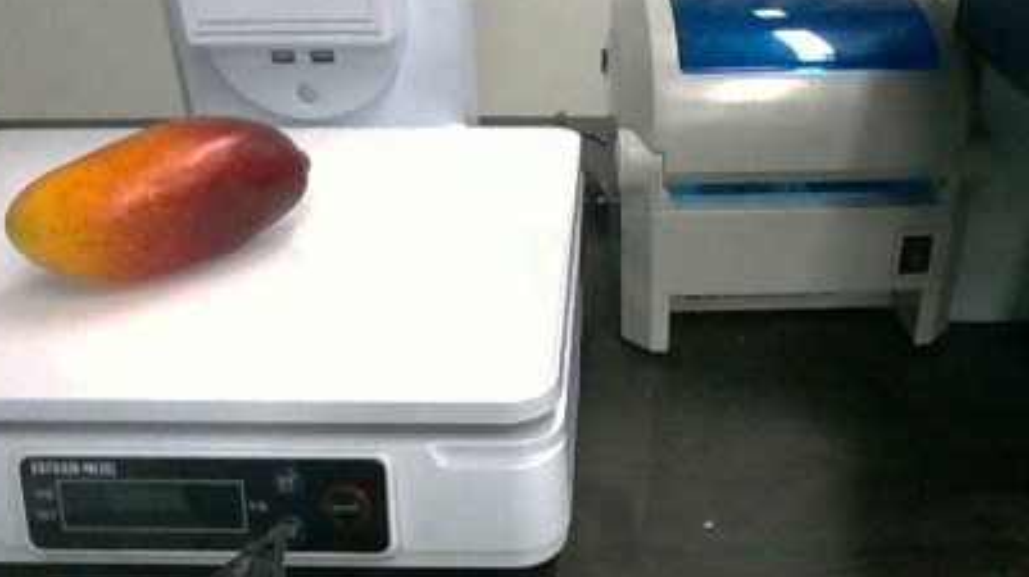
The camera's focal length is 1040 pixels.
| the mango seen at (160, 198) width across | 2 in. |
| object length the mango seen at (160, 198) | 5 in. |
